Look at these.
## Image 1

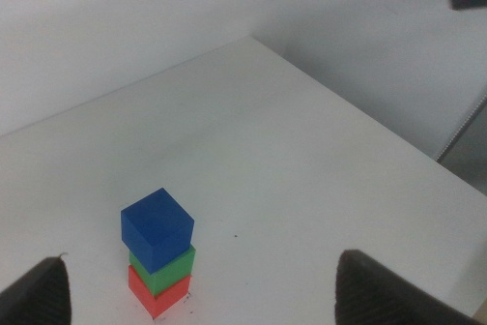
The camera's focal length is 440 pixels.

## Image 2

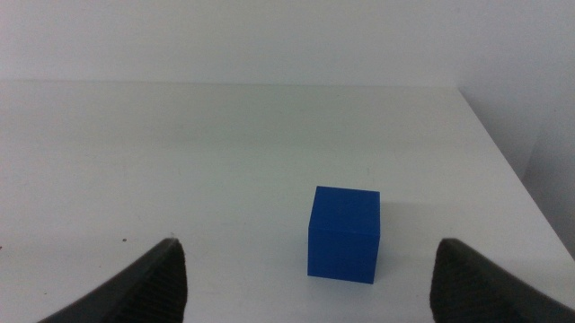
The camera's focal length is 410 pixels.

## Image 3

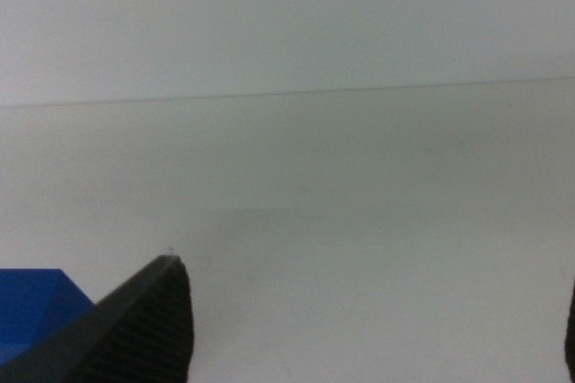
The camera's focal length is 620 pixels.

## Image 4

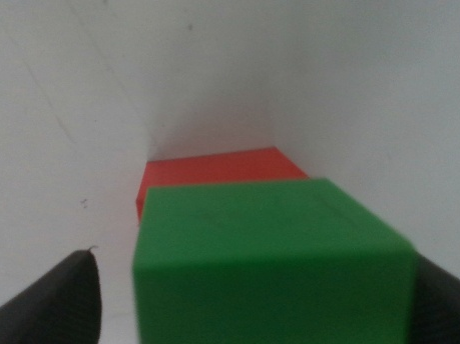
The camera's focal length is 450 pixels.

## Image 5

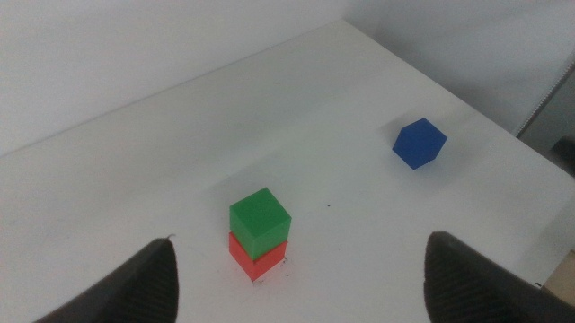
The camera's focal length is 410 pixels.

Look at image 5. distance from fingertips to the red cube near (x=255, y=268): 14.8 inches
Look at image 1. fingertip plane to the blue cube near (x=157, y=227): 10.1 inches
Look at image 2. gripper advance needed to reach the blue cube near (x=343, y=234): 5.6 inches
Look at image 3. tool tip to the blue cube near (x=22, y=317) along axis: 8.4 inches
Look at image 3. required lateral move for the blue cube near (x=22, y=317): Left
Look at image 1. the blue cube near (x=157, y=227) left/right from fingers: 1.2 inches to the left
